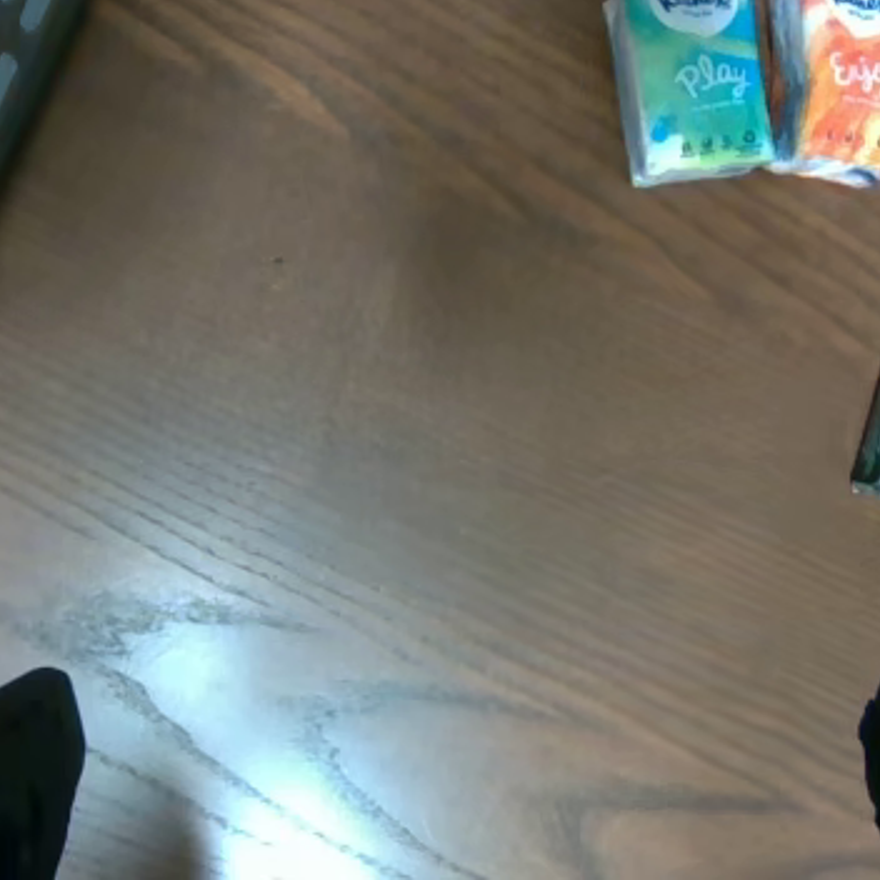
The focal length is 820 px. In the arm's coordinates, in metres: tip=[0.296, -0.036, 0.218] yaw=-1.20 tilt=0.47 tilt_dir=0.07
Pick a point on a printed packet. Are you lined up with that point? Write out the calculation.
Printed packet: pixel (841, 18)
Going straight down, the gripper lands at: (378, 510)
Gap right in the image ≈ 0.168 m
Gap up in the image ≈ 0.188 m
Image right, in the arm's axes = (cos(yaw), sin(yaw)) = (cos(-1.20), sin(-1.20)) = (0.362, -0.932)
Image up, in the arm's axes = (-sin(yaw), cos(yaw)) = (0.932, 0.362)
Move = gap right · image right + gap up · image up = 0.168 · (0.362, -0.932) + 0.188 · (0.932, 0.362) = (0.236, -0.089) m
New position = tip + move = (0.296, -0.036) + (0.236, -0.089) = (0.532, -0.125) m
Distance to move = √(0.236² + (-0.089)²) = 0.252 m
Lined up (within 0.02 m)? 0.252 ≥ 0.02, so no
